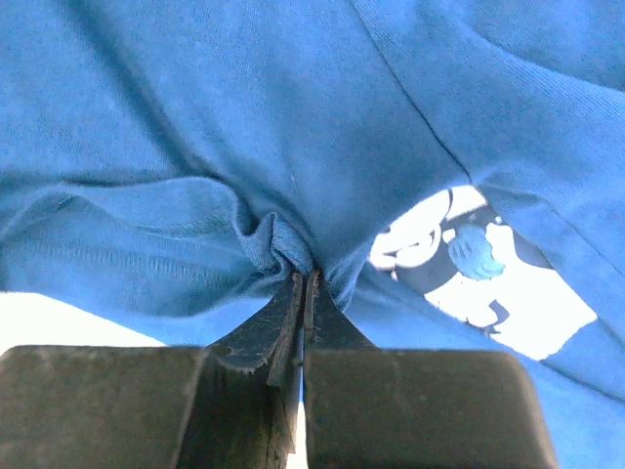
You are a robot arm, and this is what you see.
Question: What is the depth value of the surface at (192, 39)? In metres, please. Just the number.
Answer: 0.119

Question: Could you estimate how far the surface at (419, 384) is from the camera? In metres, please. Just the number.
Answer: 0.032

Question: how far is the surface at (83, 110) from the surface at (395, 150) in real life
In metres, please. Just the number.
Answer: 0.106

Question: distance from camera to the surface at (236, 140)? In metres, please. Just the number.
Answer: 0.134

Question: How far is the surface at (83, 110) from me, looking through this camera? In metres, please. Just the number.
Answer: 0.126

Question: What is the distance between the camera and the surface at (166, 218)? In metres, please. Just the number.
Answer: 0.143

